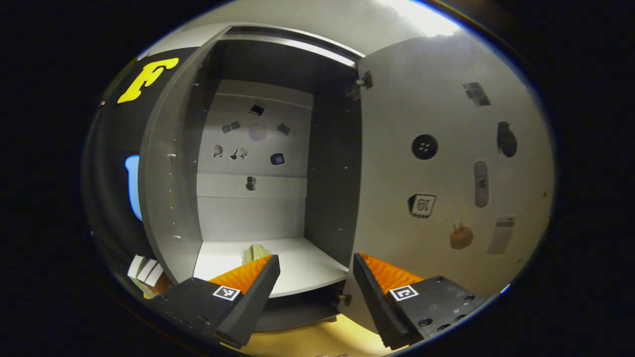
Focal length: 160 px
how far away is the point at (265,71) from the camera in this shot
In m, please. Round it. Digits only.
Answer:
0.36
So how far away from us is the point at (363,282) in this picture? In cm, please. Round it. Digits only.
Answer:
10
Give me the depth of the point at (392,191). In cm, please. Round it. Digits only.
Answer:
23
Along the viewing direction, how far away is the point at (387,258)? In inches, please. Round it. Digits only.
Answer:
9
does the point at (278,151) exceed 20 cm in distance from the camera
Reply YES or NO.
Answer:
YES
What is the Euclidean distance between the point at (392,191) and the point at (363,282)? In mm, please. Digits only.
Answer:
171
